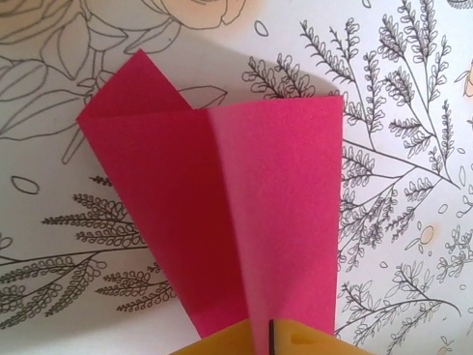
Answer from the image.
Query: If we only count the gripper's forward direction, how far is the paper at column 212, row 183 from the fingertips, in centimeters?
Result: 1.6 cm
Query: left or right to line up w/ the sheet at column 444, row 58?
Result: right
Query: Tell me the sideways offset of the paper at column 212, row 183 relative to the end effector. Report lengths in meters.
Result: left 0.014 m
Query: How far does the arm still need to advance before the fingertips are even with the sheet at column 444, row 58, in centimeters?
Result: 7.7 cm
